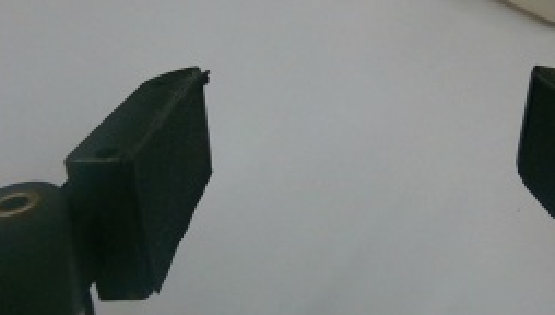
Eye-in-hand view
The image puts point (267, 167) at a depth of 268 millimetres.
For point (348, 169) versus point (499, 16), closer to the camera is point (348, 169).
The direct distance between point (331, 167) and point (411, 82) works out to 97 millimetres.
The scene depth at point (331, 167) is 269 millimetres.
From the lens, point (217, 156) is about 272 millimetres away.
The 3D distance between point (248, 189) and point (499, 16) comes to 269 millimetres.
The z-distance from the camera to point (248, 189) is 259 millimetres.
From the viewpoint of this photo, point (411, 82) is 317 millimetres away.
